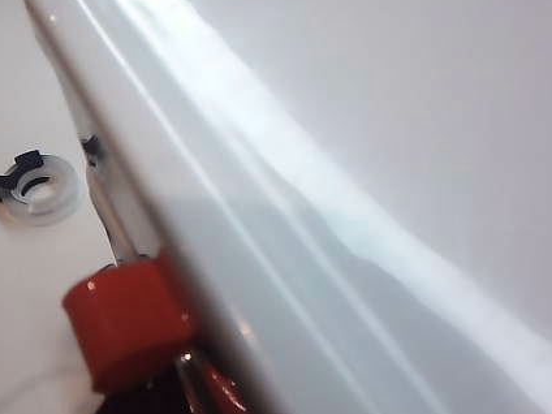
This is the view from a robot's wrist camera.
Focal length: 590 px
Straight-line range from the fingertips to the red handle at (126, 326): 4.7 cm.
